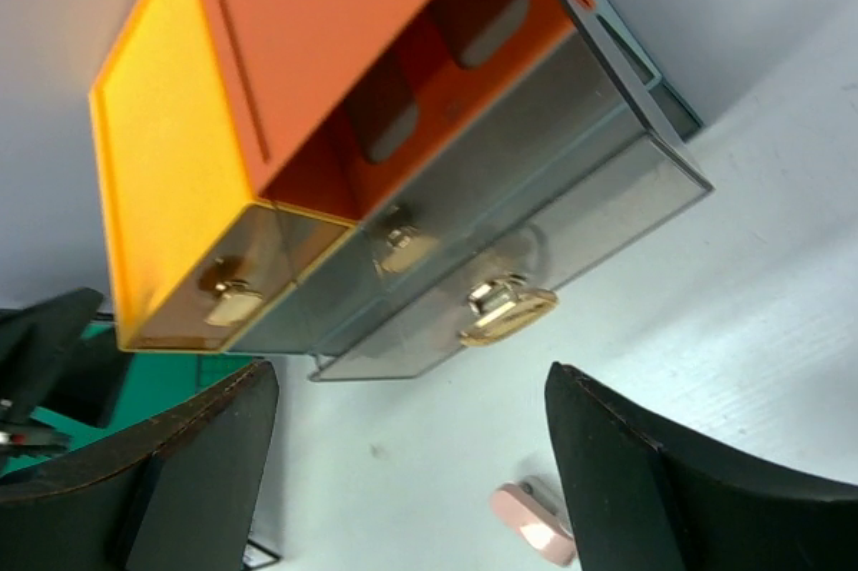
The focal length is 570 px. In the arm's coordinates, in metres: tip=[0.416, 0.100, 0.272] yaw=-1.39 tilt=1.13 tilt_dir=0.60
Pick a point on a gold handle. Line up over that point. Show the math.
Gold handle: at (503, 302)
Spot straight below the gripper: (701, 366)
Gap right in the picture ≈ -0.013 m
Gap up in the picture ≈ 0.025 m
Picture right, in the arm's axes = (cos(yaw), sin(yaw)) = (cos(-1.39), sin(-1.39)) = (0.180, -0.984)
Picture up, in the arm's axes = (-sin(yaw), cos(yaw)) = (0.984, 0.180)
Move = gap right × picture right + gap up × picture up = -0.013 × (0.180, -0.984) + 0.025 × (0.984, 0.180) = (0.022, 0.017) m
Goal = tip + move = (0.416, 0.100) + (0.022, 0.017) = (0.438, 0.117) m
Length of the move = √(0.022² + 0.017²) = 0.028 m
Already lined up (within 0.02 m)? 0.028 ≥ 0.02, so no
